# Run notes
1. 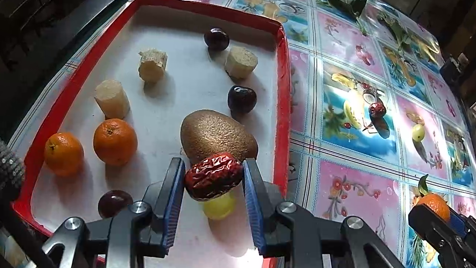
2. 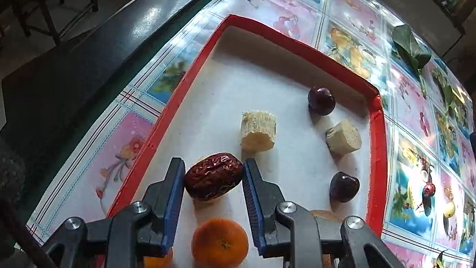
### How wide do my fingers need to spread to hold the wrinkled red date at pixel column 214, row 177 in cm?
2.1

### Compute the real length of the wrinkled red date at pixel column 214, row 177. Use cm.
3.1

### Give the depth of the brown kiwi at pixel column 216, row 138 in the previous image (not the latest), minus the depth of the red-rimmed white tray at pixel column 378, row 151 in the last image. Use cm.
-2.9

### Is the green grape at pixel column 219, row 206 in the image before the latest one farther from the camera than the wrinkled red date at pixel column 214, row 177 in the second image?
yes

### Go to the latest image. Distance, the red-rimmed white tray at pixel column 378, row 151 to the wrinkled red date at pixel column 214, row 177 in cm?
18.8

